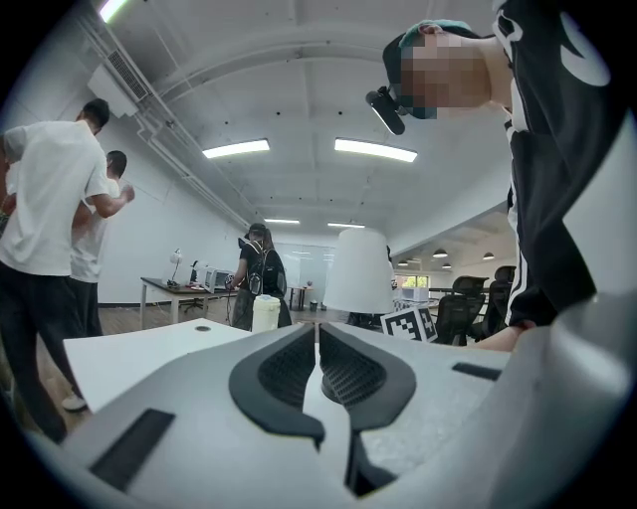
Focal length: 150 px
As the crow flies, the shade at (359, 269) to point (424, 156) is 11.6 feet.
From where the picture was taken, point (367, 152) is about 5.7 feet away.
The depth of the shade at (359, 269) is 0.9 feet.
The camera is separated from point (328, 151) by 8.8 feet.
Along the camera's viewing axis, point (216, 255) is 13.1 feet out.
